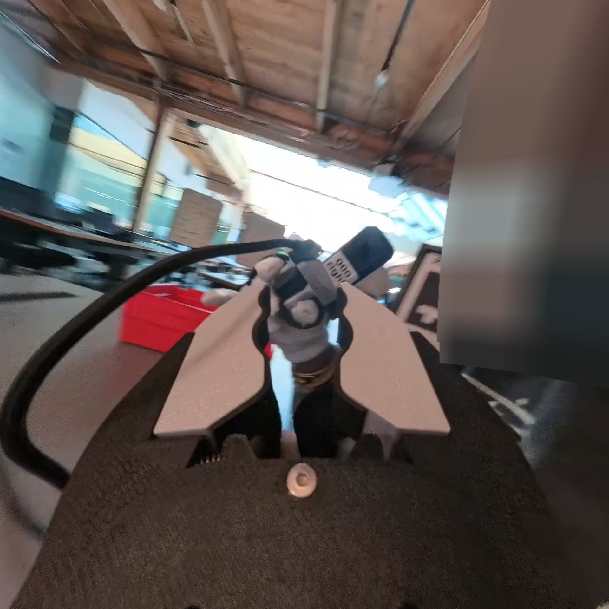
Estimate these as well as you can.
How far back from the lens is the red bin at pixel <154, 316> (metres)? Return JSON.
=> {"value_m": 0.458}
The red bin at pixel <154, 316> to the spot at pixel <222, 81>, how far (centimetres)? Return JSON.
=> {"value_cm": 500.8}
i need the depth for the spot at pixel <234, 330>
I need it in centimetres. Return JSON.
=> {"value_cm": 9.3}
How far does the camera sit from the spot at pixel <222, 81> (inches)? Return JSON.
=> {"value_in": 155.2}
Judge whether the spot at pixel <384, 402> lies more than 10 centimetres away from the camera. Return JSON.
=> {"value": false}
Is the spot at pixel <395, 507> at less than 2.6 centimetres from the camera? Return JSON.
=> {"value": false}
